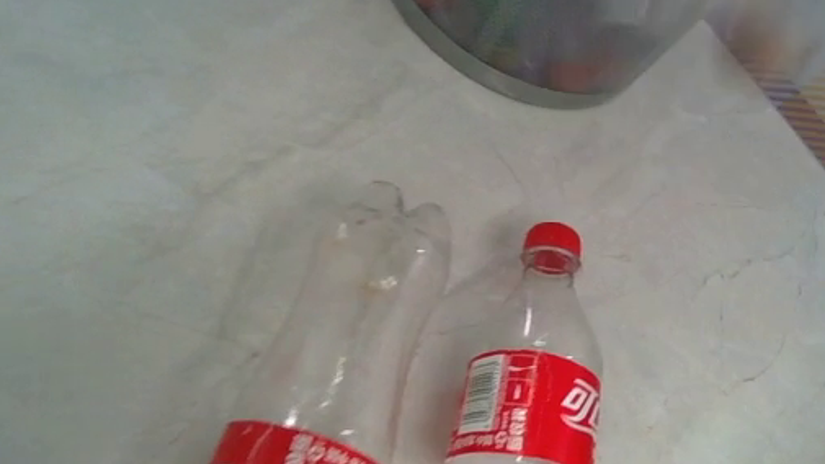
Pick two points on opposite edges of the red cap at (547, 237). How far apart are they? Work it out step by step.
Real span ≈ 2.8 cm
Edges: (526, 233), (581, 244)
Span in pixels = sqrt((581 - 526)^2 + (244 - 233)^2) = 56 px
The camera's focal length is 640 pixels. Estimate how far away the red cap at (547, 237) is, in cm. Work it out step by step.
Depth = focal length * real span / span in pixels = 640 * 2.8 / 56 = 32.0 cm
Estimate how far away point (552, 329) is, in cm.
28.7
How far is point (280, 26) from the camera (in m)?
0.362
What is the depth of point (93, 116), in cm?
29.4
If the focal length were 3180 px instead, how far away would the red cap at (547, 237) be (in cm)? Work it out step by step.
Depth = focal length * real span / span in pixels = 3180 * 2.8 / 56 = 159.0 cm
